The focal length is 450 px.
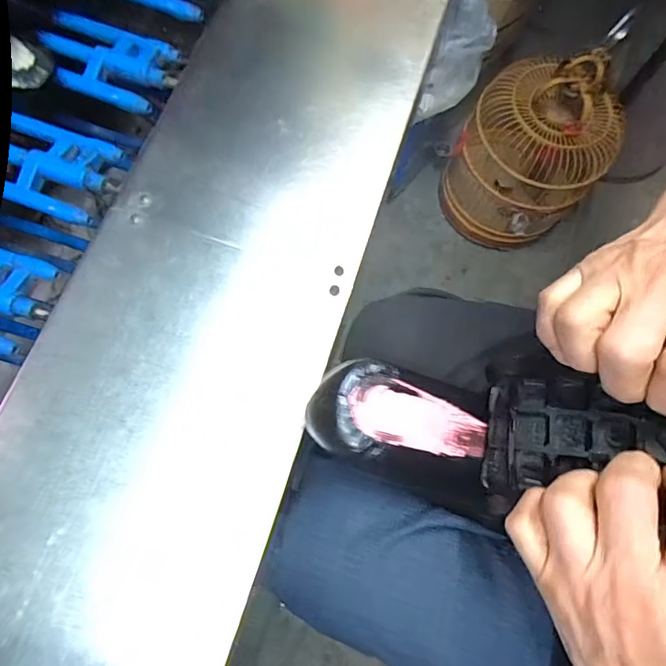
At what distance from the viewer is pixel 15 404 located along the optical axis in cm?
34.9

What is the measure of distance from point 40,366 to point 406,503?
0.991 feet

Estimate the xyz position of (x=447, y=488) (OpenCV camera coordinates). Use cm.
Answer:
(7.7, 10.5, 30.2)

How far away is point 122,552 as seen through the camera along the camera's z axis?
0.331m

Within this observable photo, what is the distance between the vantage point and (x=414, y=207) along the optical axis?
1287 millimetres

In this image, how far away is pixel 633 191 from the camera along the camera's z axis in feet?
4.720

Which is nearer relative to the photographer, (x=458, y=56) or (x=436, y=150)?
(x=458, y=56)

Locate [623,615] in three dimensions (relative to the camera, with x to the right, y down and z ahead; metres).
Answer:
(0.118, 0.115, 0.181)

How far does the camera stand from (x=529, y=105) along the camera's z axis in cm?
99.9

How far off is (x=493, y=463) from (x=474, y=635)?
0.113m

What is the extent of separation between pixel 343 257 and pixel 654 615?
32.1 cm

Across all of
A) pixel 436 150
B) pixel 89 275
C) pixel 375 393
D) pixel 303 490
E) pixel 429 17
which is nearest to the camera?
pixel 375 393

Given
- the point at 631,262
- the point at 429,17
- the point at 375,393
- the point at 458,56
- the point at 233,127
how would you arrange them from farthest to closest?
the point at 458,56 → the point at 429,17 → the point at 233,127 → the point at 375,393 → the point at 631,262

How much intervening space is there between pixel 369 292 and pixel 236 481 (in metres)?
0.833

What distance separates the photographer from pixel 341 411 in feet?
0.903

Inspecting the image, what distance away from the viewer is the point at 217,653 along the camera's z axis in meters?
0.315

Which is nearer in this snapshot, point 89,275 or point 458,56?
point 89,275

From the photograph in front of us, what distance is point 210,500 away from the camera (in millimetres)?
347

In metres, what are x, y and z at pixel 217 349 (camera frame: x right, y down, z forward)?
(-0.097, 0.014, 0.381)

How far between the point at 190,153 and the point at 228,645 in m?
0.417

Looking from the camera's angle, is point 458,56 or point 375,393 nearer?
point 375,393

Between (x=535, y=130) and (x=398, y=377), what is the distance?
2.973ft

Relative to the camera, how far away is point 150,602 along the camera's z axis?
325 mm
